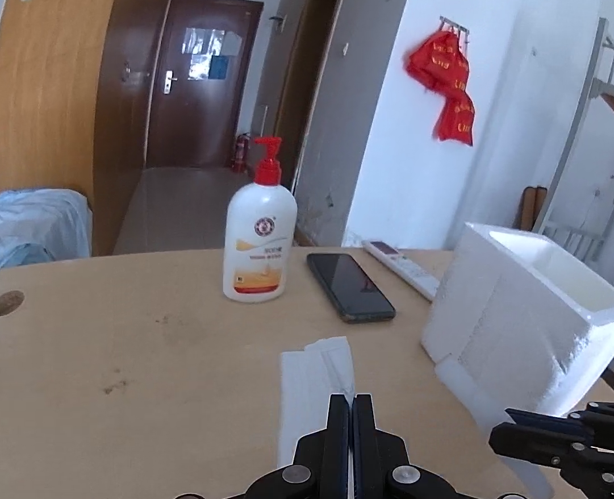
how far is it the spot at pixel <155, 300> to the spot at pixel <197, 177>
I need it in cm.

Around 341 centimetres.

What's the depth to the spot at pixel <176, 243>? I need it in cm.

Around 216 centimetres.

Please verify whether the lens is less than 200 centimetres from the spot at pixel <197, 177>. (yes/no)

No.

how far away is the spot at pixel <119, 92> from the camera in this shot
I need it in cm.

Around 169 centimetres.

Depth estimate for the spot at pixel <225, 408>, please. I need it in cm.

Around 28 centimetres.

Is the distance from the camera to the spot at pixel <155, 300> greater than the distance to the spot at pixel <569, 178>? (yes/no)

No.

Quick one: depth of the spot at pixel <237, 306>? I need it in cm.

Around 42 centimetres.

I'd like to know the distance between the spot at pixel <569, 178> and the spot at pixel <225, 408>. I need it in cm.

Around 268 centimetres.

